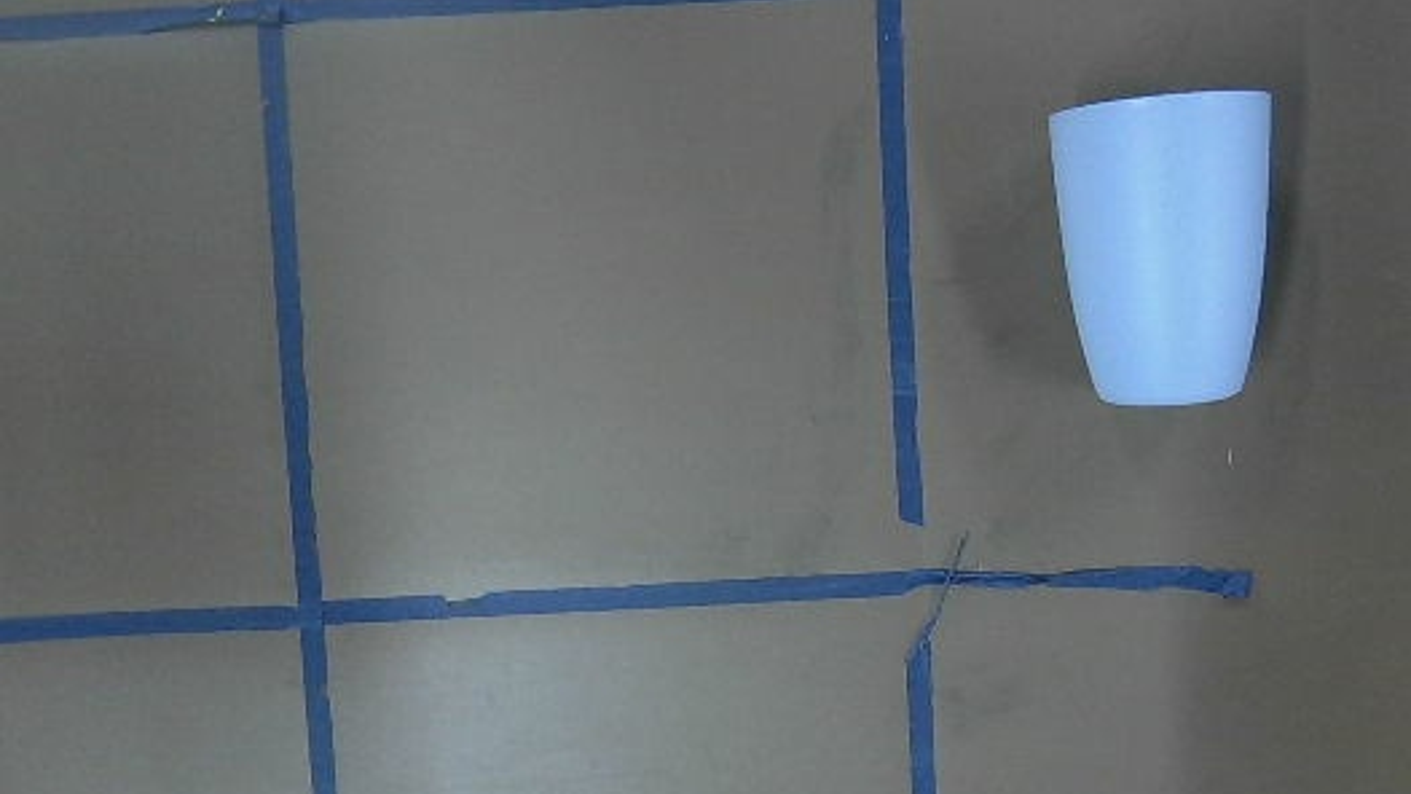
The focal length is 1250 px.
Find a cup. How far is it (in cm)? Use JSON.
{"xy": [1165, 173], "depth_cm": 42.8}
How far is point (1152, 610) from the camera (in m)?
0.51
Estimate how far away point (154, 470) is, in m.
0.50
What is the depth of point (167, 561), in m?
0.50
